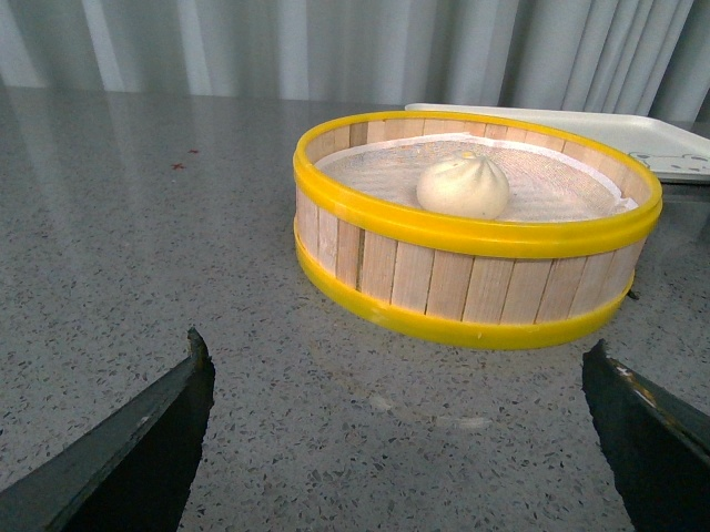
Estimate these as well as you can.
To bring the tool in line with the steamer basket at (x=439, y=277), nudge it right.
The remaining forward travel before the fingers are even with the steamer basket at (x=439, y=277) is 96 mm.
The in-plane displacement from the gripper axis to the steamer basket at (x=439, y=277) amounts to 30 mm right and 34 mm down.
